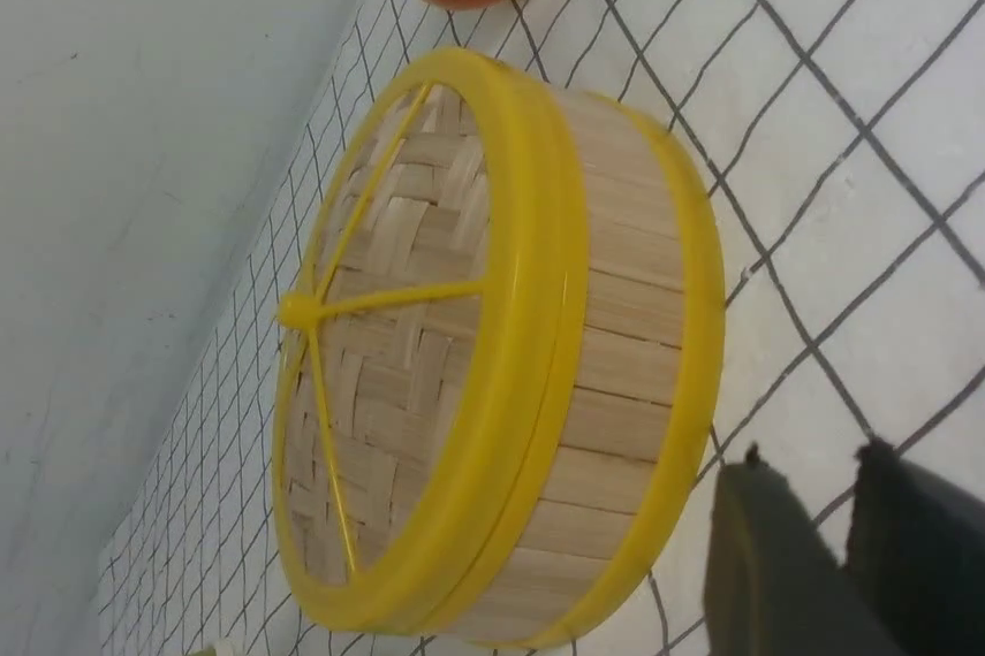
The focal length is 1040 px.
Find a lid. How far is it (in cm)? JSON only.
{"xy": [394, 318], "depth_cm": 36.6}
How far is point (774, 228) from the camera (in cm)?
31.9
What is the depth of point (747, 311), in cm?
32.4
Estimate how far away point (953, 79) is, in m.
0.269
